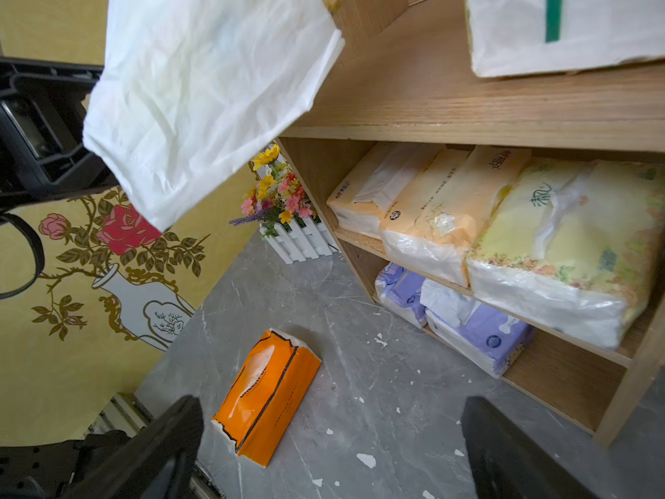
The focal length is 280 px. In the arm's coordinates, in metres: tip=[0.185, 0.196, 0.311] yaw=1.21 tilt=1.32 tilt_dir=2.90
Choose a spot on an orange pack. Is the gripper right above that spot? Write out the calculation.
Orange pack: at (253, 416)
Where the gripper would land: below the picture
Gap right in the picture ~ -0.221 m
Gap up in the picture ~ 0.099 m
Picture right, in the arm's axes = (cos(yaw), sin(yaw)) = (cos(1.21), sin(1.21)) = (0.353, 0.936)
Picture up, in the arm's axes = (-sin(yaw), cos(yaw)) = (-0.936, 0.353)
Move = gap right * picture right + gap up * picture up = -0.221 * (0.353, 0.936) + 0.099 * (-0.936, 0.353) = (-0.171, -0.172) m
Target = tip + move = (0.185, 0.196) + (-0.171, -0.172) = (0.014, 0.024) m
Length of the move = sqrt((-0.171)**2 + (-0.172)**2) = 0.243 m
Lined up (within 0.02 m)? 0.243 >= 0.02, so no
